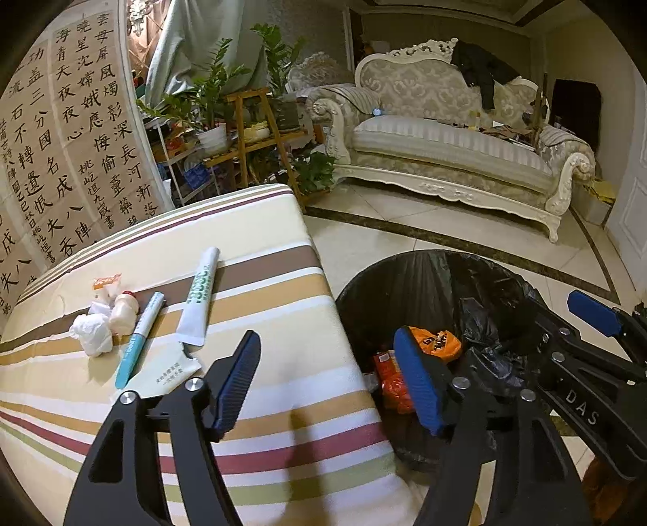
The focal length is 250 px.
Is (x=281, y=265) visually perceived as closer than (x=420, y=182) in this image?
Yes

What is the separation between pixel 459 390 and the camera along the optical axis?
6.9cm

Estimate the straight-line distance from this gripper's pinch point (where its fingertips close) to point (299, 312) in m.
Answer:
0.05

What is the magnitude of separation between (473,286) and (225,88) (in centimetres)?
144.2

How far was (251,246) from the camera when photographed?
234 mm

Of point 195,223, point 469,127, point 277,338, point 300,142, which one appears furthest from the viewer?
point 300,142

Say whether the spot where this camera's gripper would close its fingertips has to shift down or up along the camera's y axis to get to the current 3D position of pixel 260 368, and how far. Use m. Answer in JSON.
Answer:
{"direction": "down", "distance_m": 0.025}

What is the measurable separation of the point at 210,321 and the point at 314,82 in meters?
3.27

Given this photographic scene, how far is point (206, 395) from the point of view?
71mm

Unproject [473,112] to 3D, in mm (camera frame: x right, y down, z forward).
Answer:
(923, -1001, 1113)

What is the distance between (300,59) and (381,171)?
2280mm

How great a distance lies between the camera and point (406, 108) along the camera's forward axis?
4.997ft

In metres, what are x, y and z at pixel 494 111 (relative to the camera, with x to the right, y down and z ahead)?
(1.228, -1.170, 1.211)

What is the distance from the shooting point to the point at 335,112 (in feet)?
4.18

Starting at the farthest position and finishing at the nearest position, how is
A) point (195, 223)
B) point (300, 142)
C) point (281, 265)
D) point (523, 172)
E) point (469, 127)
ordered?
point (300, 142)
point (469, 127)
point (523, 172)
point (195, 223)
point (281, 265)

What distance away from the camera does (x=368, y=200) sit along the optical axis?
149.9cm

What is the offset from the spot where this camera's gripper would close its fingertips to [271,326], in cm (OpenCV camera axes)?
(-3.8, 0.3, 3.4)

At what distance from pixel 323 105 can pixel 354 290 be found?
1.44 m

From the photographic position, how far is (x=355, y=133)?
4.298 feet

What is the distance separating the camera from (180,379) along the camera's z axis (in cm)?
13.1

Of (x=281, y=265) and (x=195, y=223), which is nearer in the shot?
(x=281, y=265)

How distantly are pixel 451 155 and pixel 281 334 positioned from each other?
1.38m

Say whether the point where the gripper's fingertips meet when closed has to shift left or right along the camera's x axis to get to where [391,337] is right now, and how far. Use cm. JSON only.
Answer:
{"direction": "right", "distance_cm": 8.7}

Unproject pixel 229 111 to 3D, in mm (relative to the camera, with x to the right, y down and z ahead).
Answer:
(-505, -837, 1023)

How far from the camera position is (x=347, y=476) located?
92mm

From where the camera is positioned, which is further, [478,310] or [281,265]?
[478,310]

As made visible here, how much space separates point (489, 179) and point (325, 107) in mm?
1064
